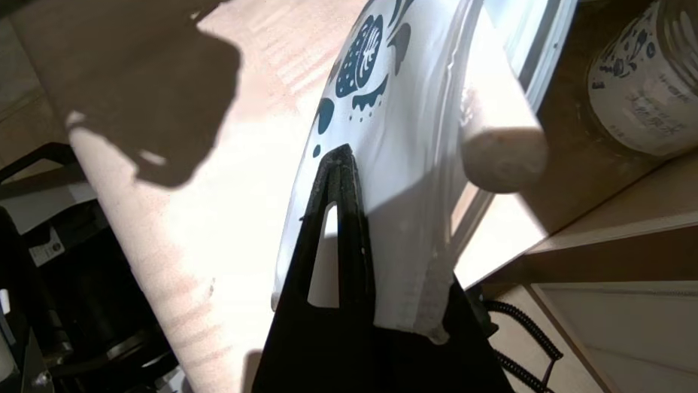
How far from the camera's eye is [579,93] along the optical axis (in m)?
0.28

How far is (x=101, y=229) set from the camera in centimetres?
77.8

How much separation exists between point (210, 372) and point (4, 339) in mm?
222

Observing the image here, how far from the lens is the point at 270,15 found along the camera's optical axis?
0.29 m

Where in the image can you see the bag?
(405, 102)

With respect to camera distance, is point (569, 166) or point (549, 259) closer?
point (549, 259)

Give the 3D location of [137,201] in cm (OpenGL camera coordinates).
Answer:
(-11.9, -0.3, -26.7)

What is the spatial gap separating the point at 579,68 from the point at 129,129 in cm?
26.3

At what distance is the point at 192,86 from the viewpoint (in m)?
0.28

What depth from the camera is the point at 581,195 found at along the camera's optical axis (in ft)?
0.89

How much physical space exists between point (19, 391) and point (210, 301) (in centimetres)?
21.0

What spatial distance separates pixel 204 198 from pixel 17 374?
0.23 m

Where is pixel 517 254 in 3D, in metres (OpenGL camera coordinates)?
(0.089, -0.030, -0.265)

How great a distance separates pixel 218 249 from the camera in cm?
26.1

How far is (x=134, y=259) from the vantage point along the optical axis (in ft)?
0.88

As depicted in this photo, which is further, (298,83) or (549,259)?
(298,83)

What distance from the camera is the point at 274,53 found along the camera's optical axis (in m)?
0.28

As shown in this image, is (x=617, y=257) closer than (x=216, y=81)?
Yes
